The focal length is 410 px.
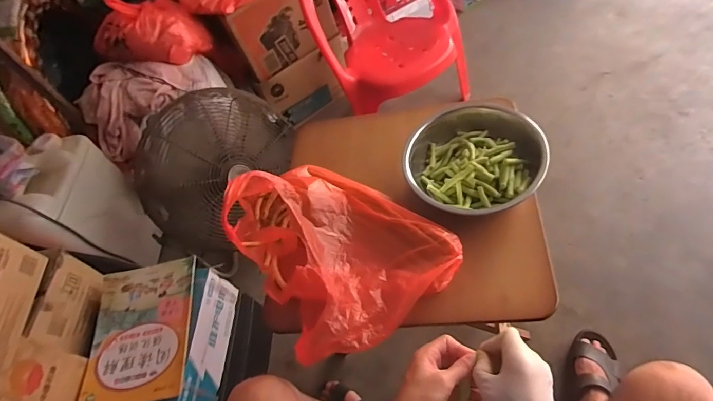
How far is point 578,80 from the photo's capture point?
149.7cm

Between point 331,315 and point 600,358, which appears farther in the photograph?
point 600,358

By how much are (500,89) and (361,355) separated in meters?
1.131

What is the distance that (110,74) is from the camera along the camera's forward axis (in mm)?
1275

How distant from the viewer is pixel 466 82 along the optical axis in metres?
1.549

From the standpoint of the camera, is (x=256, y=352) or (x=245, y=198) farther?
(x=256, y=352)

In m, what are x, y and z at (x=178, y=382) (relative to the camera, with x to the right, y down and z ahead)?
(-0.340, 0.354, 0.803)

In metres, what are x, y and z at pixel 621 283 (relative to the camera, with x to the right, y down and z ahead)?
(0.729, 0.227, 1.046)

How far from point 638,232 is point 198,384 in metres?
1.188

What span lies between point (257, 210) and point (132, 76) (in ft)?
2.815

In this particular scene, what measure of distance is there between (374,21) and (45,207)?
113.0cm

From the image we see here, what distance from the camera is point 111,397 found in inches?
32.54

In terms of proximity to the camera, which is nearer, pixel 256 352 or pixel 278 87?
pixel 256 352

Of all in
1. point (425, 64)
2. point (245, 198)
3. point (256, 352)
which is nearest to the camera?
point (245, 198)

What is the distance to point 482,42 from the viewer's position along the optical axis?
1755 millimetres

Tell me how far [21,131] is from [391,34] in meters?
1.183

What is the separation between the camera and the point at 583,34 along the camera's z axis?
167.0 cm

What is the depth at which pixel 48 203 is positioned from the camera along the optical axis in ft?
3.634

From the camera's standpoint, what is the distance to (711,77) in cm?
136.4

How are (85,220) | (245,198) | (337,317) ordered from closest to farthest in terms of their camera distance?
(337,317), (245,198), (85,220)

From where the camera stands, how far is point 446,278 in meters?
0.598

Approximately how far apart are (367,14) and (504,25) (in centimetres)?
72.4

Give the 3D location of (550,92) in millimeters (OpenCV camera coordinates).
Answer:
(741, -409, 1500)
